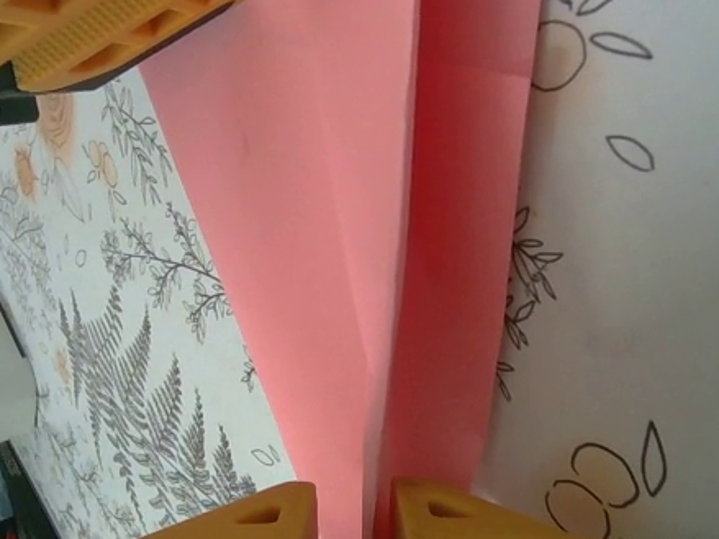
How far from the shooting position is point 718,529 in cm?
7.2

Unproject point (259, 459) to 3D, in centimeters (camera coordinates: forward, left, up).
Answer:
(15.3, 2.4, -4.5)

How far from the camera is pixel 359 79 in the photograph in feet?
0.31

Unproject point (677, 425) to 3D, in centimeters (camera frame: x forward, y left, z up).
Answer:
(7.3, -3.6, -1.8)

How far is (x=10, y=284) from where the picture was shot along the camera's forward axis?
308 millimetres

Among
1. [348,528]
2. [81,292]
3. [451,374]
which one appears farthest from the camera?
[81,292]

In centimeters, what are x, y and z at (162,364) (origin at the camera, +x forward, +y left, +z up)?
(18.5, 5.7, -2.7)

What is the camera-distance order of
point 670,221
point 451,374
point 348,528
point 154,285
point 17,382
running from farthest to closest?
point 17,382 → point 154,285 → point 348,528 → point 451,374 → point 670,221

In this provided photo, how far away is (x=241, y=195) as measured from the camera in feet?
0.41

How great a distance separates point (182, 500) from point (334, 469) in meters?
0.10

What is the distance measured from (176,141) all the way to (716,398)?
115mm

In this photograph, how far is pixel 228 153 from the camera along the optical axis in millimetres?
127

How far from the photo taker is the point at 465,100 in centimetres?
8.1

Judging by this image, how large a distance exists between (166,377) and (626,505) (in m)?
0.14

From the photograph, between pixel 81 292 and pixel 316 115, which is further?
pixel 81 292

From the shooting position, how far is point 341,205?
0.10m

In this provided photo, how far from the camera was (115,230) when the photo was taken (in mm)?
189

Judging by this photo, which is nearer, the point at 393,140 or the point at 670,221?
the point at 670,221

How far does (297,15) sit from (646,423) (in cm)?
7.8

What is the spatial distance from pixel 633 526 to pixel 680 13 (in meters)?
0.06

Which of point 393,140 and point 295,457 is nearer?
point 393,140

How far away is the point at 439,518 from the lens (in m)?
0.08

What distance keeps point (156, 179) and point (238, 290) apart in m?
0.04
